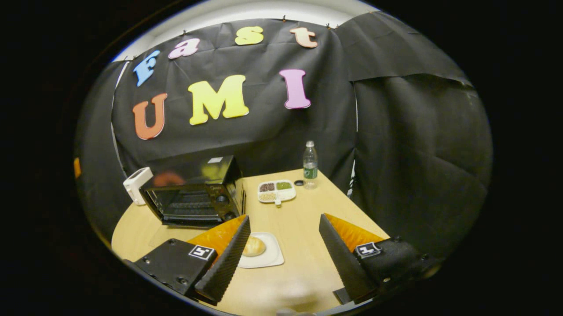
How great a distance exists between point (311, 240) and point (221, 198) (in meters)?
0.301

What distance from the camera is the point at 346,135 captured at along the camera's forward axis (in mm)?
911

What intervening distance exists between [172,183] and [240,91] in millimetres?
623

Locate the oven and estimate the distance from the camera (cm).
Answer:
(193,193), 54.9 cm

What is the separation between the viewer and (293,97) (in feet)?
2.398

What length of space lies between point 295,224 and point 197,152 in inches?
26.22

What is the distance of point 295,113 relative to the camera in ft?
2.540

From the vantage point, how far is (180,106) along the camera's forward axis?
577 mm

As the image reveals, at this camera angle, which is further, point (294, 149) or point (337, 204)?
point (294, 149)

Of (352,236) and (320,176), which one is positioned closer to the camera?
(352,236)

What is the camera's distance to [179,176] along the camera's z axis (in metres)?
0.384

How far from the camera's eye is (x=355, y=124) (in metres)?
0.895

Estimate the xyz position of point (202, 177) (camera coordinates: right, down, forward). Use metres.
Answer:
(-0.236, 0.056, 0.364)

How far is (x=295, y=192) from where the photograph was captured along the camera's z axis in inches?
24.09

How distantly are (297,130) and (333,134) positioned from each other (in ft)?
0.851

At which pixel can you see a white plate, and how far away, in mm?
(270,259), 303 mm

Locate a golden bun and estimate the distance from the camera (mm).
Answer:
(254, 245), 330 mm

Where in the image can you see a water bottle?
(310, 164)

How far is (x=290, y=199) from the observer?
565 millimetres

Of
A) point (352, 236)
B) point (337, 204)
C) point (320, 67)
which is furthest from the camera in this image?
point (320, 67)

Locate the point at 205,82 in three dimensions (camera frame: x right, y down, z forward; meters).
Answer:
(-0.439, -0.511, 0.578)
